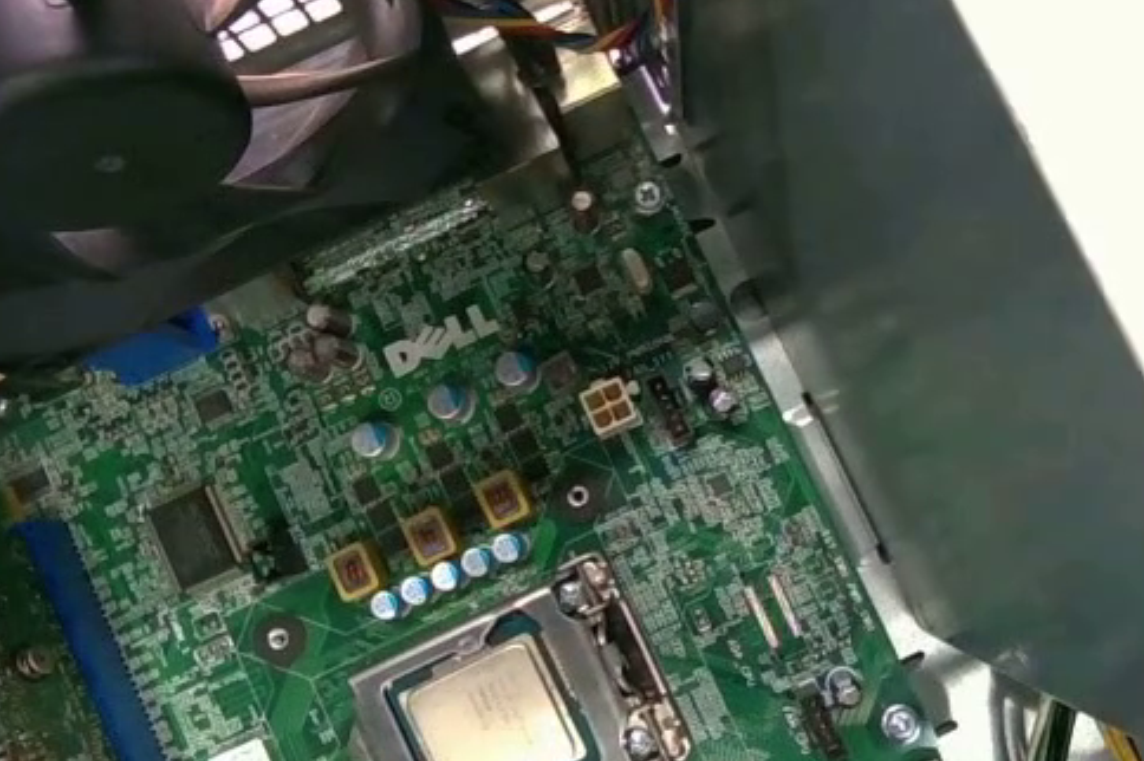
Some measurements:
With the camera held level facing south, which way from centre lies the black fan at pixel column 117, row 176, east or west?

East

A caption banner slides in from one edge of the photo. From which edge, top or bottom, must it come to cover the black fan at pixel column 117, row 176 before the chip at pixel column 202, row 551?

Top

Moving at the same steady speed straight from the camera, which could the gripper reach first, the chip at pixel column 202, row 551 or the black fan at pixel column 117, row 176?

The black fan

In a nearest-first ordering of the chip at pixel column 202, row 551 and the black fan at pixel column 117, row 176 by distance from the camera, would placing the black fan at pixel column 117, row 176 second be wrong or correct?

Wrong

